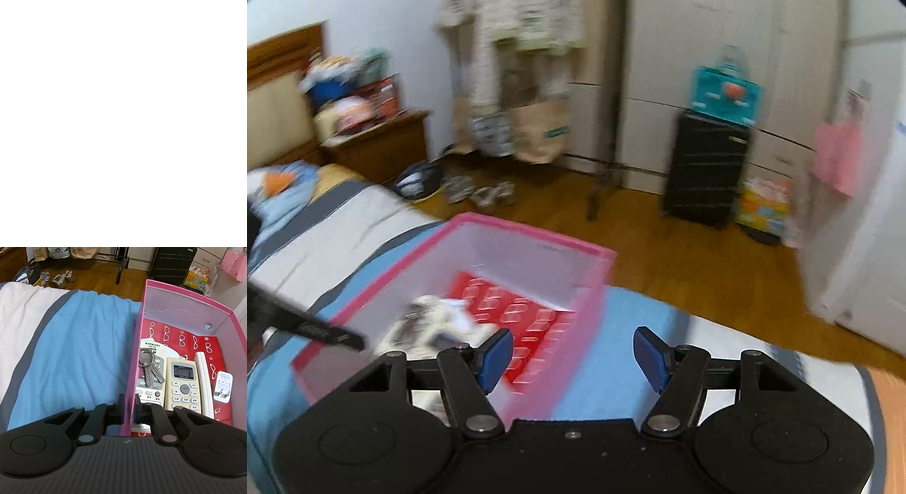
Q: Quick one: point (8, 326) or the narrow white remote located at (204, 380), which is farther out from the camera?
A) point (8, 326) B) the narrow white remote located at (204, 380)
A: A
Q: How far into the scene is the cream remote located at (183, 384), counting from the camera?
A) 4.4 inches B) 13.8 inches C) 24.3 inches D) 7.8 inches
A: D
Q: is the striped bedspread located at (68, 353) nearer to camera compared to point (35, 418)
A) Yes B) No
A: B
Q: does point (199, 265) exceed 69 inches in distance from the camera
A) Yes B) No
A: B
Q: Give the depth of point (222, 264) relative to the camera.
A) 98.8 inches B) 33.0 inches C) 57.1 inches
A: B
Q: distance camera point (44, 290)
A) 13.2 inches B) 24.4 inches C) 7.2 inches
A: A
